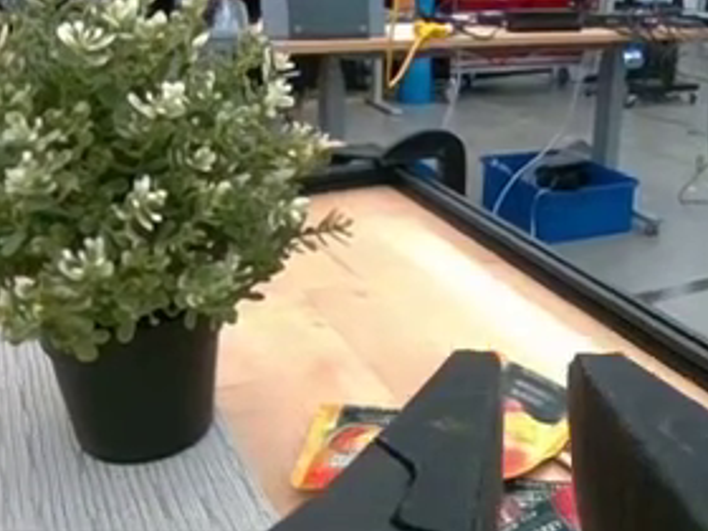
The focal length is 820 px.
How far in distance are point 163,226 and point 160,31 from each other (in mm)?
77

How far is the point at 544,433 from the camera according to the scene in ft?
1.310

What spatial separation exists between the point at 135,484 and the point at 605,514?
1.078 ft

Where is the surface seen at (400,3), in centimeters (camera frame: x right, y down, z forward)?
(17.2, -93.3, 288.9)

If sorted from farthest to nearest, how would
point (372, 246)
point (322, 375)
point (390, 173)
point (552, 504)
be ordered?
point (390, 173), point (372, 246), point (322, 375), point (552, 504)

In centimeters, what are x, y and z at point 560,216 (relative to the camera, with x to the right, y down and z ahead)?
(83.7, -20.0, 324.2)

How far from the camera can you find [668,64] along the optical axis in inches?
206.00

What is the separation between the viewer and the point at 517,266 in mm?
621

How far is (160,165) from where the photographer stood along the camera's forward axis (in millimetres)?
325

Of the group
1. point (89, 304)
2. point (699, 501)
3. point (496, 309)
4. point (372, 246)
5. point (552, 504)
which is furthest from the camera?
point (372, 246)

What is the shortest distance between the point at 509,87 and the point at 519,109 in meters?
0.619

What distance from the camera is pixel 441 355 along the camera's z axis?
491 millimetres

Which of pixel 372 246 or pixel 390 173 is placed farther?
pixel 390 173

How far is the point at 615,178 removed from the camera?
3.328 metres

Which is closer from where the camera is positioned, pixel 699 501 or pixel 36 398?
pixel 699 501

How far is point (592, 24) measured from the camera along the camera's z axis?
3129 millimetres

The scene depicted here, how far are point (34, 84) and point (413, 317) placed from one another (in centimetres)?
28.7

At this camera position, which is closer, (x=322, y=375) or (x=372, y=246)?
(x=322, y=375)

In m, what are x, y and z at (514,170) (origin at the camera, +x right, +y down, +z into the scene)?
(0.679, -0.399, 3.385)

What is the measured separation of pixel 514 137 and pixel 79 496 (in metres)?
3.705

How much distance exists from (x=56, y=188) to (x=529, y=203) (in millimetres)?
3039

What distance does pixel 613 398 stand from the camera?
84 millimetres

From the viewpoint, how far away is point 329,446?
40.0cm
